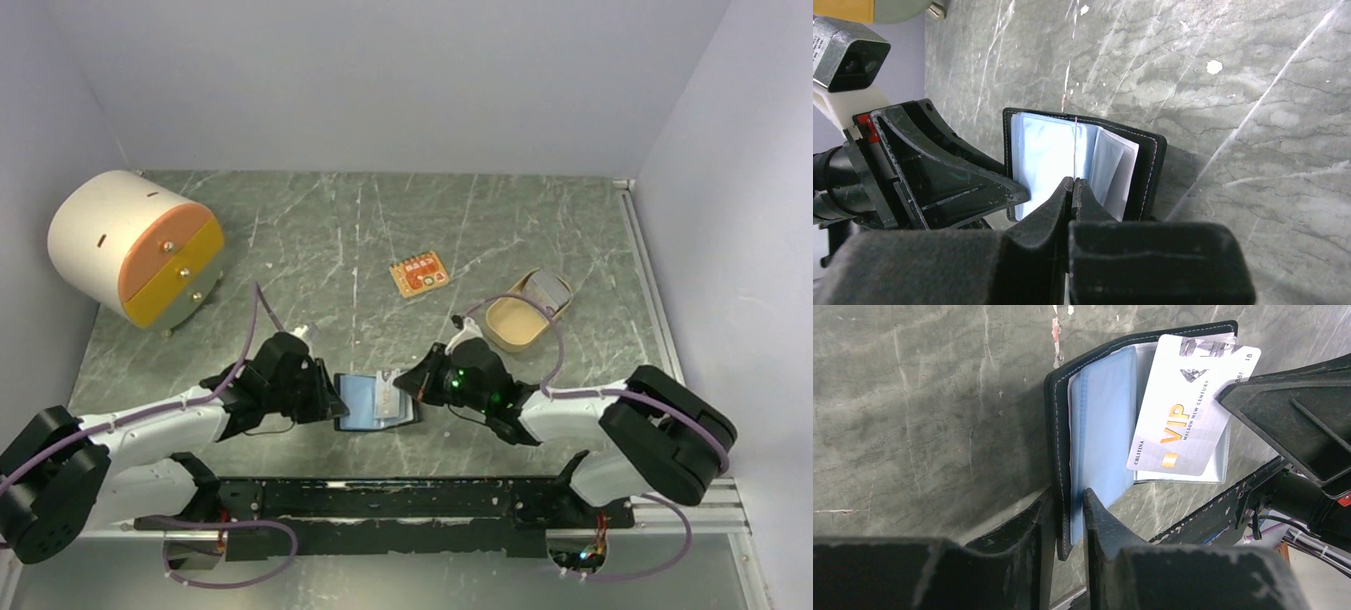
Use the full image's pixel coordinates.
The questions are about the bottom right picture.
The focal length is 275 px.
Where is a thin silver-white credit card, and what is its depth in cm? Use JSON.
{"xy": [1184, 409], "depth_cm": 16.2}
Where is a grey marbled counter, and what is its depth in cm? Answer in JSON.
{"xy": [927, 419], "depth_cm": 11.1}
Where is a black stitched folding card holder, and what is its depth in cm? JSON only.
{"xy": [1057, 432], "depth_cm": 11.2}
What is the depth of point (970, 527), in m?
0.14
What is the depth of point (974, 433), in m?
0.12
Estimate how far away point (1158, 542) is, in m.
0.27
